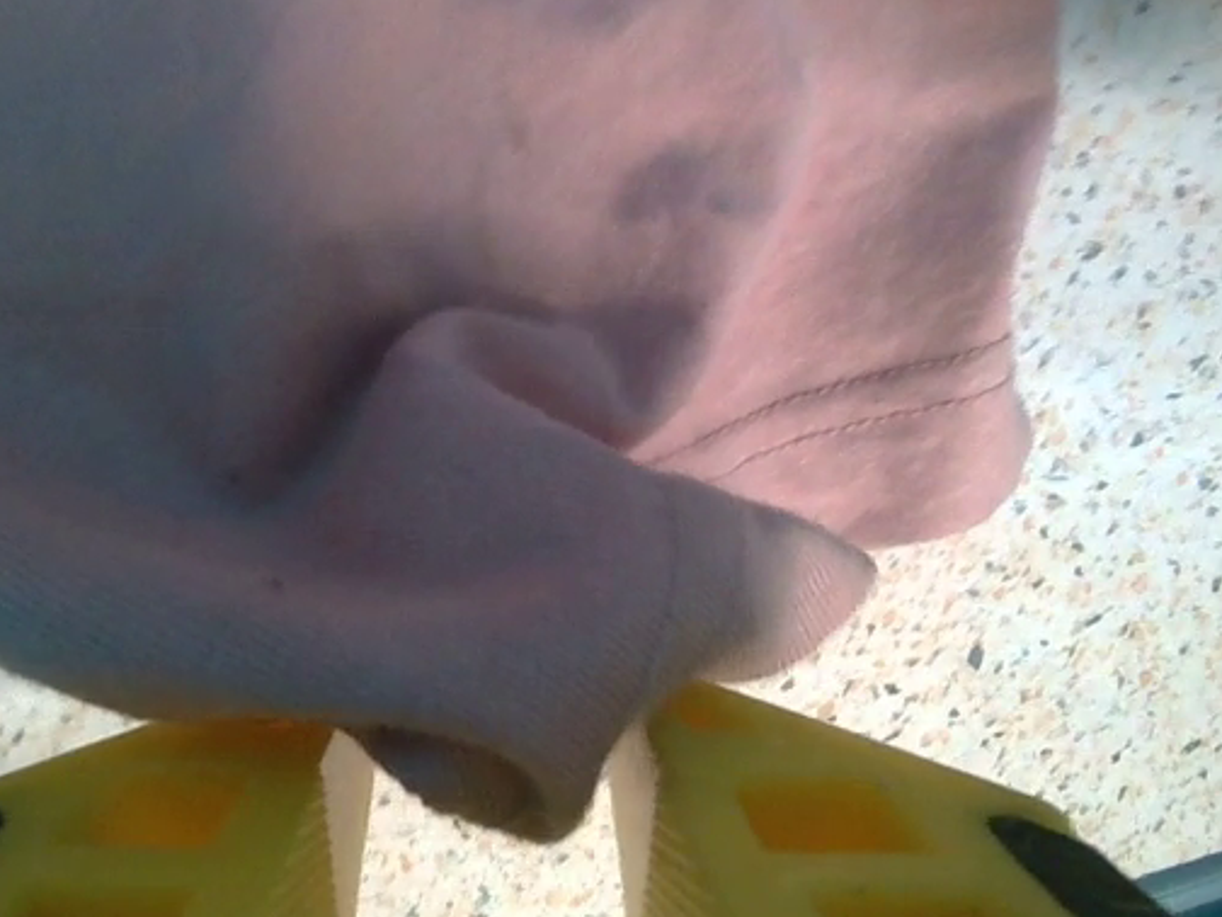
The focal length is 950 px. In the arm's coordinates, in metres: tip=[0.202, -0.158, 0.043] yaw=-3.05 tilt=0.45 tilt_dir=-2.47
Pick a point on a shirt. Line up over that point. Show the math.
Shirt: at (44, 175)
Going straight down, the gripper lands at: (490, 714)
Gap right in the image: about -0.036 m
Gap up in the image: about 0.052 m
Image right, in the arm's axes = (cos(yaw), sin(yaw)) = (cos(-3.05), sin(-3.05)) = (-0.996, -0.091)
Image up, in the arm's axes = (-sin(yaw), cos(yaw)) = (0.091, -0.996)
Move = gap right * image right + gap up * image up = -0.036 * (-0.996, -0.091) + 0.052 * (0.091, -0.996) = (0.041, -0.049) m
Goal = tip + move = (0.202, -0.158) + (0.041, -0.049) = (0.243, -0.207) m
Distance to move = sqrt(0.041^2 + (-0.049)^2) = 0.064 m
Lined up to begin with (within 0.02 m)? 0.064 >= 0.02, so no
